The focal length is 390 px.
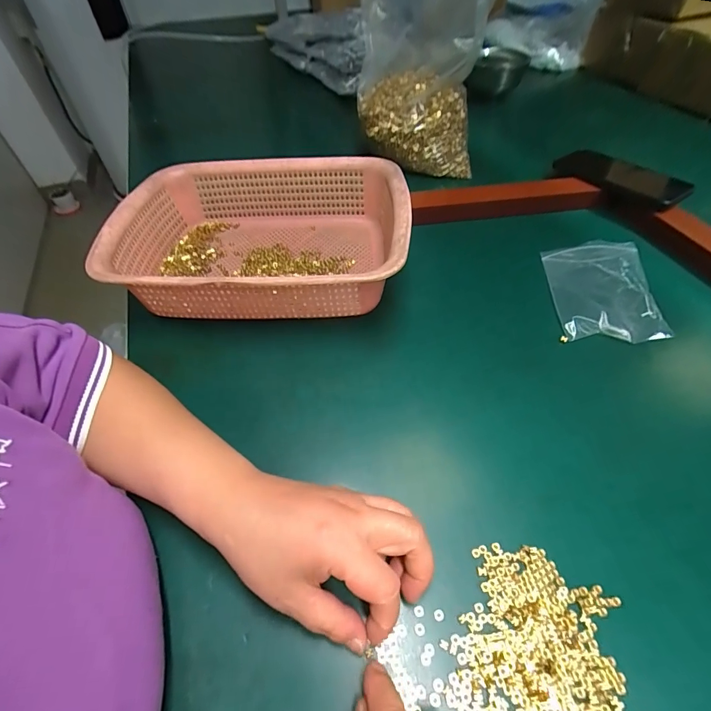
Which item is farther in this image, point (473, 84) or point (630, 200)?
point (473, 84)

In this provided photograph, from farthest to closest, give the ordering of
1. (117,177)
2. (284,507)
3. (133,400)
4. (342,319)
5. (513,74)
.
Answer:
(117,177) → (513,74) → (342,319) → (133,400) → (284,507)

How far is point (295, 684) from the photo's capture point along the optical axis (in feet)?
0.737

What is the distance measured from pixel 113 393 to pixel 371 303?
0.227 m

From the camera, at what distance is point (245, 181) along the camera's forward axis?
47.7 cm

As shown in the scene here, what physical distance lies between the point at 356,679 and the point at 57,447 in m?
0.219

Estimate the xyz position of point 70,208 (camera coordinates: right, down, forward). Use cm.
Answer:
(-150.7, -77.8, 205.0)

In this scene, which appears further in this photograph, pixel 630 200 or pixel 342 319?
pixel 630 200

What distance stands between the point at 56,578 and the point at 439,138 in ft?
1.996

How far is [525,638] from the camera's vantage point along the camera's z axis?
0.758ft

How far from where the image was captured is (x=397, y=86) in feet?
1.767

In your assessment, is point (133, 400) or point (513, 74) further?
point (513, 74)

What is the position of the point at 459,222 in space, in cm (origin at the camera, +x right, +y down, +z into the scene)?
(13.8, -17.7, 51.5)

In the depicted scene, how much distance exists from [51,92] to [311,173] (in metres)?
2.399

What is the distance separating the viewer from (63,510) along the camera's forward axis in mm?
204

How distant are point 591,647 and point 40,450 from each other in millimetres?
335

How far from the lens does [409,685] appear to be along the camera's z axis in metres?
0.220

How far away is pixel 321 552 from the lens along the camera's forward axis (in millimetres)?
209

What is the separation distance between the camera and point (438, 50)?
534mm

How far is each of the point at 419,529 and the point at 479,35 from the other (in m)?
0.531

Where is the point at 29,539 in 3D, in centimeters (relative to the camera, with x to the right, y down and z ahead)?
(-15.2, 8.6, 18.1)

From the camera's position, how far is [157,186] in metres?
0.462

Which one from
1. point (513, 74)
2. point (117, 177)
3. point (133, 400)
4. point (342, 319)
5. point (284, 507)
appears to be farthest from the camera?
point (117, 177)
